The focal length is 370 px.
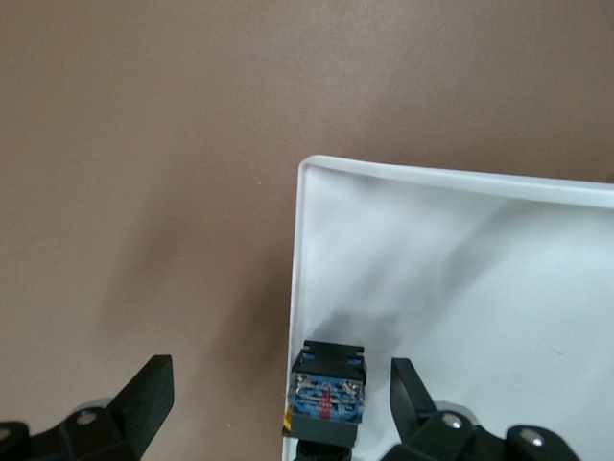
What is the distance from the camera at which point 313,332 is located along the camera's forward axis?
0.24m

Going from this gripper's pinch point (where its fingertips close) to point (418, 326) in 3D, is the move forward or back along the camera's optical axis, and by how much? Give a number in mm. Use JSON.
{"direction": "forward", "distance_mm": 66}

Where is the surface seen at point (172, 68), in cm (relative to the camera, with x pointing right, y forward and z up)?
(-9.0, 24.2, 10.7)

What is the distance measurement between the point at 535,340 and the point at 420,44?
0.19 metres

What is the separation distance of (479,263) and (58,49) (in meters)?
0.30

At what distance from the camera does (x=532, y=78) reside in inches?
8.45

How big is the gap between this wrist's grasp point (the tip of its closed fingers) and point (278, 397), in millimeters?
161

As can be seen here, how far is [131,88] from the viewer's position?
25.0 cm

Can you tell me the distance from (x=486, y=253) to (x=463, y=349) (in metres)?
0.06

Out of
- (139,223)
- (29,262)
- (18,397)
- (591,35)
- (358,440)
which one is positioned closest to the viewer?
(591,35)

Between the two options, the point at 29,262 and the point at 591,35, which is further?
the point at 29,262

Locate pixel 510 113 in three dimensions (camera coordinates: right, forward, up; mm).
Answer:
(121, 222, 71)

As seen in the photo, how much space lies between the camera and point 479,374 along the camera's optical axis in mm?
232

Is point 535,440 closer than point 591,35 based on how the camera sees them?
Yes

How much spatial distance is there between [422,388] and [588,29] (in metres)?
0.22

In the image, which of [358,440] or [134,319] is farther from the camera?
[134,319]

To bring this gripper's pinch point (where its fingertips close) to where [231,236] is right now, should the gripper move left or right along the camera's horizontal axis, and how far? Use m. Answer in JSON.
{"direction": "left", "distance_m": 0.046}

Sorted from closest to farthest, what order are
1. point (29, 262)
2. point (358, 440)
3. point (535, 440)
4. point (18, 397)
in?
point (535, 440) < point (358, 440) < point (29, 262) < point (18, 397)

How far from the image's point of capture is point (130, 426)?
115 millimetres

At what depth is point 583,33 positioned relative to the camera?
205mm

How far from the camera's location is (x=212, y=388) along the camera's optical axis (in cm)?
31.3

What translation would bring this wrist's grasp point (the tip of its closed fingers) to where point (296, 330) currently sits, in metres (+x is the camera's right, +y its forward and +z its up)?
(0.003, 0.076, -0.004)

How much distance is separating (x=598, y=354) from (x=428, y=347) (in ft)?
0.32

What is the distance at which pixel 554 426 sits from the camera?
23.2cm

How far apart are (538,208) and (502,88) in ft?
0.25

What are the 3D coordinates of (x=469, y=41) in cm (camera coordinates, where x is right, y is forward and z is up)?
(9.3, 21.4, 11.0)

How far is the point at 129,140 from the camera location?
260 millimetres
